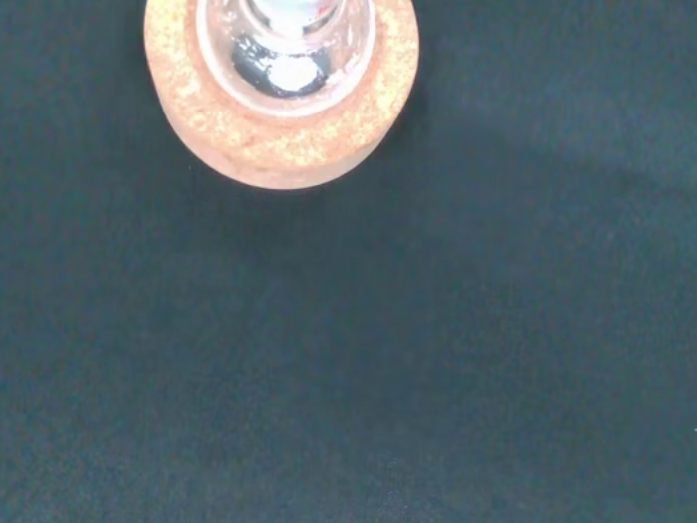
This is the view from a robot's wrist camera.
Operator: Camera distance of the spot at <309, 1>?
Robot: 199 millimeters
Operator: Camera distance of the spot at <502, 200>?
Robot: 266 millimeters
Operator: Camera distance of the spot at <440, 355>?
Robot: 257 millimeters
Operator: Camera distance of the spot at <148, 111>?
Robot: 253 millimeters
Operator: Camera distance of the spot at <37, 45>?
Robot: 250 millimeters
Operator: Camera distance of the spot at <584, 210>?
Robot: 270 millimeters
